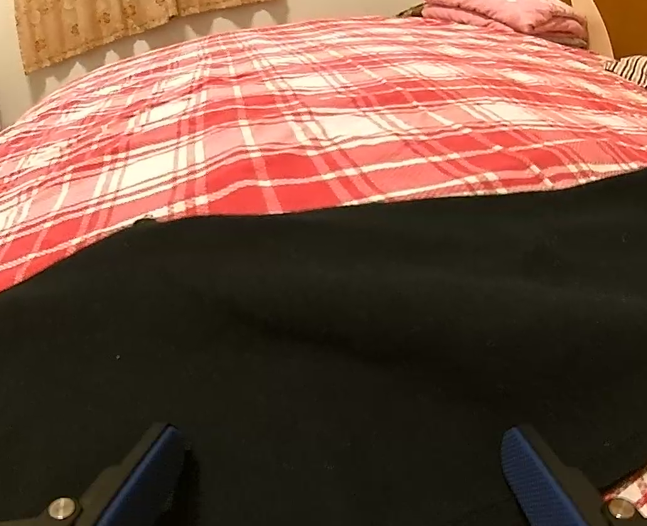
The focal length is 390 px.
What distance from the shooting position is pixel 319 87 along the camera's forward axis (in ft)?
1.31

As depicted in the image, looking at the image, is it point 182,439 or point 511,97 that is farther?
point 511,97

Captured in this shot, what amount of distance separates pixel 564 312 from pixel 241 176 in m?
0.19

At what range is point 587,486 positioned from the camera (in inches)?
2.42

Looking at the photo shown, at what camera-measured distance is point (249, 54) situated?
0.64 m

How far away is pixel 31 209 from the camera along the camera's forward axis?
258 mm

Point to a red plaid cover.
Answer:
(302, 127)

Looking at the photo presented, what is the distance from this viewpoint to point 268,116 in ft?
1.07

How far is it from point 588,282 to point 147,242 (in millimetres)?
191

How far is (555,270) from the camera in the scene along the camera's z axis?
14.3 centimetres

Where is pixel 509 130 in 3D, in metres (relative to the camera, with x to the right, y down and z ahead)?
(0.155, -0.118, 0.288)

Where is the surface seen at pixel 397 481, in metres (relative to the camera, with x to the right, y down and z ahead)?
(0.021, 0.060, 0.093)

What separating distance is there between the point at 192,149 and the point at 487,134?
0.770ft

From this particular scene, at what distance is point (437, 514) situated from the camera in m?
0.09

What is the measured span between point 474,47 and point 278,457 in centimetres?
82.8

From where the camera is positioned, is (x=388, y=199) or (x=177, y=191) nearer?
(x=388, y=199)

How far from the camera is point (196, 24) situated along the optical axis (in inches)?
70.31

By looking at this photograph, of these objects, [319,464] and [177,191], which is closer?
[319,464]
